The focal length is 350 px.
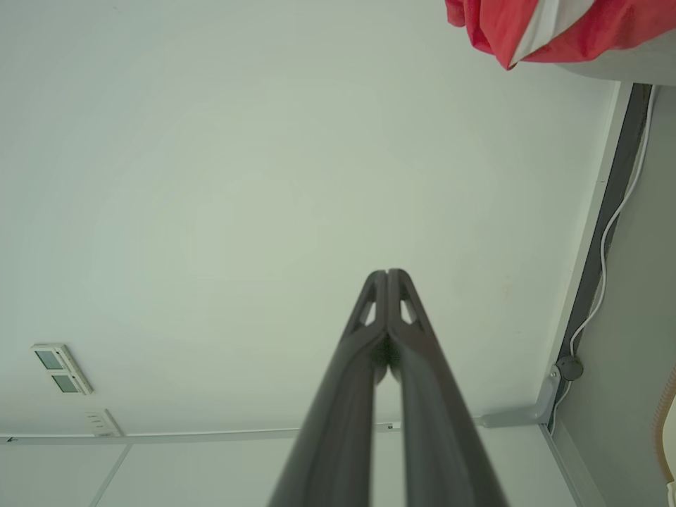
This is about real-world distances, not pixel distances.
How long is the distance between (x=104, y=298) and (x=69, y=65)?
429 mm

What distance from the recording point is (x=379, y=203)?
0.63 metres

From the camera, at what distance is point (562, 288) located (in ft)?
2.29

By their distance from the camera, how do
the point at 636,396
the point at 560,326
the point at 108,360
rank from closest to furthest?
the point at 636,396 < the point at 560,326 < the point at 108,360

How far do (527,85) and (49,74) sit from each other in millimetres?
731

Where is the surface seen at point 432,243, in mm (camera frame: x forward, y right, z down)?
(667, 186, -19)

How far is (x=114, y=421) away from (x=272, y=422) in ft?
1.33

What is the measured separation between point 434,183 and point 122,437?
3.365 feet

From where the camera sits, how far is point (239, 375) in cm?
84.5

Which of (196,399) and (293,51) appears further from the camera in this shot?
(196,399)

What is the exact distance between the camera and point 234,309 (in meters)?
0.75

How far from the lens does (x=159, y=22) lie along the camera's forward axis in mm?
503

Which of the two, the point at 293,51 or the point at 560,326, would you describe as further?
the point at 560,326

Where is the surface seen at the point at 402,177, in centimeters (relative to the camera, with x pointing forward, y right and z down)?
(60.7, 11.5, -13.6)

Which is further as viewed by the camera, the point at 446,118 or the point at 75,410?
the point at 75,410

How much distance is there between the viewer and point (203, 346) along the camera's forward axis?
0.80 metres

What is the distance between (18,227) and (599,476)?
1274mm

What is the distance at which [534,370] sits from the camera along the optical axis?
2.664 ft

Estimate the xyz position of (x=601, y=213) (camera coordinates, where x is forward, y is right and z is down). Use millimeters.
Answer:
(598, 495, -77)

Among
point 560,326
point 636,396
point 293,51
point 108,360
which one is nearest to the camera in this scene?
point 293,51

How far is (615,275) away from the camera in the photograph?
24.13 inches

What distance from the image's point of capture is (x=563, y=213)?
2.027 ft

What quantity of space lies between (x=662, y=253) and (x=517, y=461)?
572 millimetres
